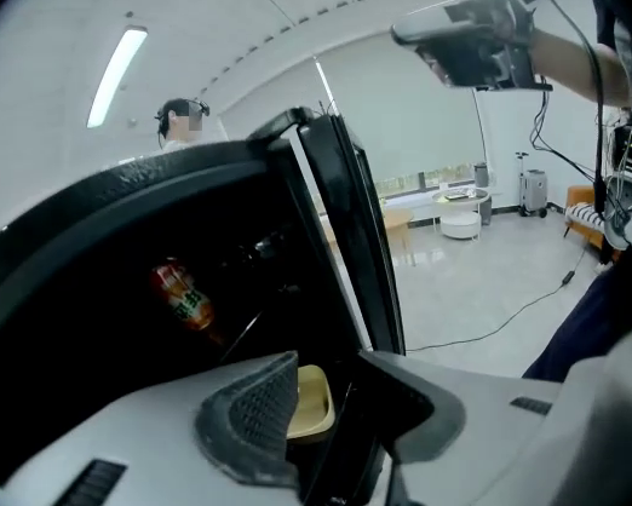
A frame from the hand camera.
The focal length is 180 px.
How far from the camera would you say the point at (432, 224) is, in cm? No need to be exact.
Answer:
210 cm
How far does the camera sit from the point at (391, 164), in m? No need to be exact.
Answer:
2.17 m
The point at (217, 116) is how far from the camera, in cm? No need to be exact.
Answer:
238 cm
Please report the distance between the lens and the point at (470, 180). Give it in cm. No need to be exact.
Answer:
194 cm
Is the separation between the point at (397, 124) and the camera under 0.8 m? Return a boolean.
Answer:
false
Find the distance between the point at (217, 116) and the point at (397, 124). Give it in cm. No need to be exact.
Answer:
269 cm
